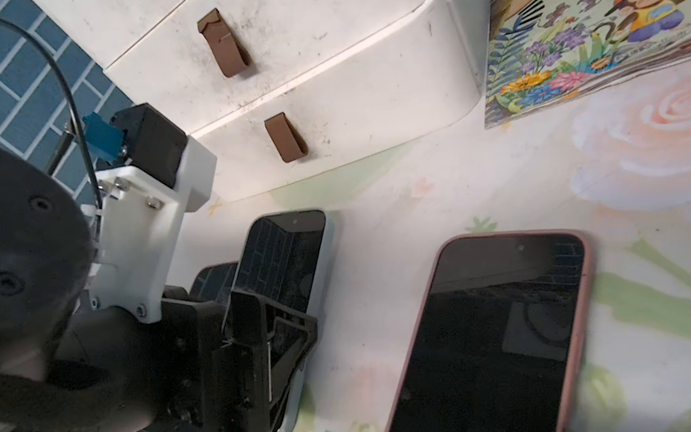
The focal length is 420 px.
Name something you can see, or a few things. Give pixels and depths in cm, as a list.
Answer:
- pink-cased phone (488, 391): 19.0 cm

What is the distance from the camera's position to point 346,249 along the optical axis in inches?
12.00

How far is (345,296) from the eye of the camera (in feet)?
0.911

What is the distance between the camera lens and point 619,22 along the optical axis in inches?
11.49

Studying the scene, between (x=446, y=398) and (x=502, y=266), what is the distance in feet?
0.230

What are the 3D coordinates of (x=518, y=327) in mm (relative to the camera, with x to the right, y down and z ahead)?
(80, 50, 201)

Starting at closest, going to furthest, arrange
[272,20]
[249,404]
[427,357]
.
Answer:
[249,404] → [427,357] → [272,20]

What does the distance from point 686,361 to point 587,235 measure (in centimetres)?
6.7

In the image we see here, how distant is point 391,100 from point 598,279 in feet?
0.559

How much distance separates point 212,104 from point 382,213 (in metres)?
0.160

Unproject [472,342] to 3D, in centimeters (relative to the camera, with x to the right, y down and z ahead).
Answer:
(6.2, 5.9, 20.7)

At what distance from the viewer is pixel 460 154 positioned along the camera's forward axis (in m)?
0.302

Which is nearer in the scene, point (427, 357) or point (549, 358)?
point (549, 358)

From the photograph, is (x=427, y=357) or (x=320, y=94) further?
(x=320, y=94)

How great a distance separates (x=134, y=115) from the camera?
0.179 m

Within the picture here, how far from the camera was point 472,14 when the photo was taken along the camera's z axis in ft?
1.050

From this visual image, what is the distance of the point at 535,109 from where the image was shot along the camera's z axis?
0.288m

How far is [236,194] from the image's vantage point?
0.420 metres
